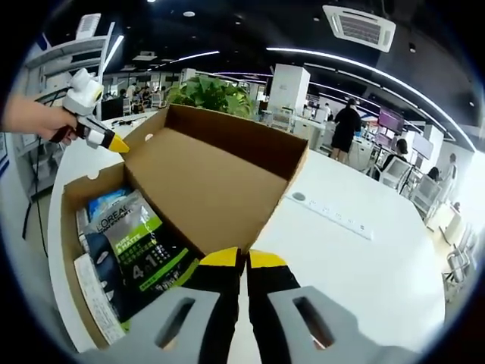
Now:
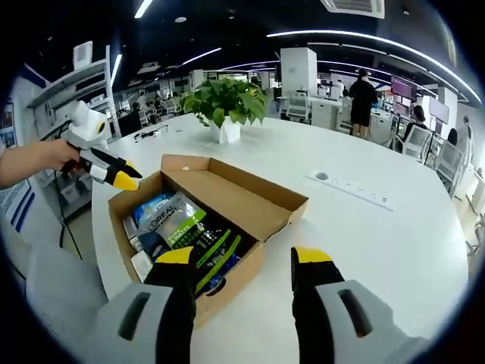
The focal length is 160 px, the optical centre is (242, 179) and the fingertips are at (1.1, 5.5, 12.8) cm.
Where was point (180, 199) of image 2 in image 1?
[136, 200]
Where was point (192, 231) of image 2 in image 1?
[143, 243]
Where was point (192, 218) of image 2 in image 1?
[145, 226]
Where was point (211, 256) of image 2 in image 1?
[161, 278]
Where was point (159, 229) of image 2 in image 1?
[108, 231]
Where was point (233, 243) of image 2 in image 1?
[189, 266]
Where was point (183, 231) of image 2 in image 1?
[132, 240]
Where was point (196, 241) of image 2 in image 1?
[145, 255]
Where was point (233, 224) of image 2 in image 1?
[190, 243]
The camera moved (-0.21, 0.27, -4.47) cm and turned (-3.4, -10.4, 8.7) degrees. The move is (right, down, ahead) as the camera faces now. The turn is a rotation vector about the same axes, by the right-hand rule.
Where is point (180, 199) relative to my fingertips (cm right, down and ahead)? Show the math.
Same point in image 1: (136, 200)
Lens distortion: too large to triangulate
Depth by eye ≈ 26.6 cm
Right of the camera ≈ -11.0 cm
Down from the camera ≈ 3.6 cm
From the fingertips = (right, down, depth) - fingertips = (-11.0, 3.6, 26.6) - (1.1, 5.5, 12.8) = (-12.1, -1.9, 13.8) cm
Between the fingers? no
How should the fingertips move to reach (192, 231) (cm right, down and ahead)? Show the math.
Same point in image 1: (143, 243)
Lens distortion: too large to triangulate
Depth by eye ≈ 21.4 cm
Right of the camera ≈ -7.2 cm
Down from the camera ≈ 7.5 cm
From the fingertips = (right, down, depth) - fingertips = (-7.2, 7.5, 21.4) - (1.1, 5.5, 12.8) = (-8.3, 2.0, 8.6) cm
Between the fingers? no
